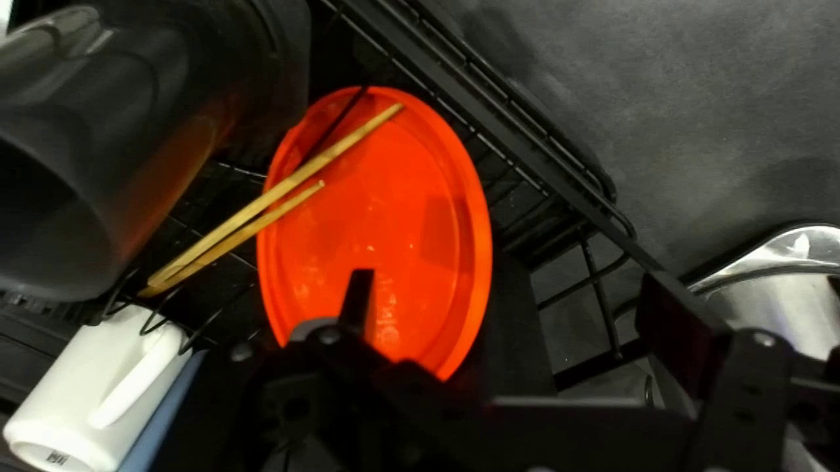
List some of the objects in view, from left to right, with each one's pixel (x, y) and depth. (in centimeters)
1. white mug: [88, 410], 29.8 cm
2. dark plastic container: [109, 113], 12.9 cm
3. wooden chopstick: [231, 242], 28.6 cm
4. red plastic plate: [406, 203], 23.2 cm
5. black wire dish rack: [546, 199], 25.0 cm

